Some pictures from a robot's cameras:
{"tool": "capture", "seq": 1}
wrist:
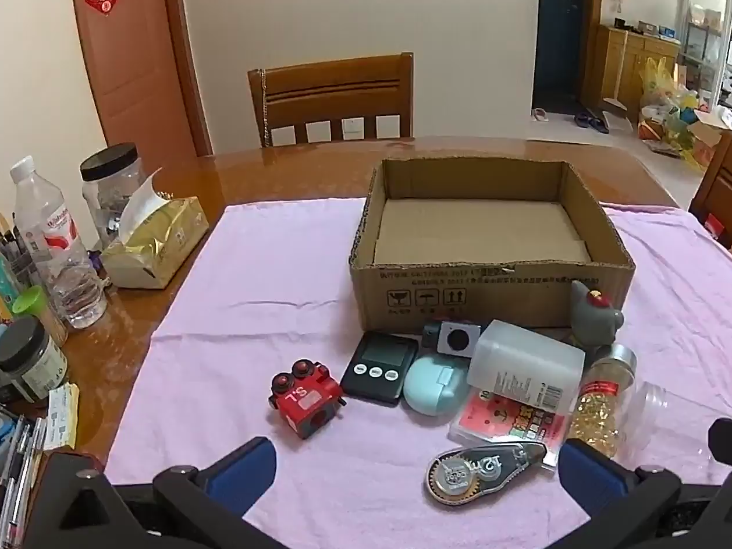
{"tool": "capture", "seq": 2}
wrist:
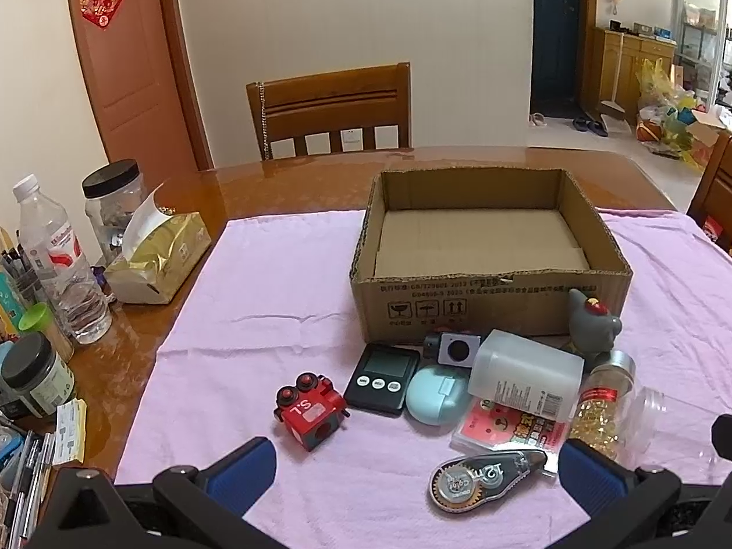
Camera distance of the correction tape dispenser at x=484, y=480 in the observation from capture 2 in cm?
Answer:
29 cm
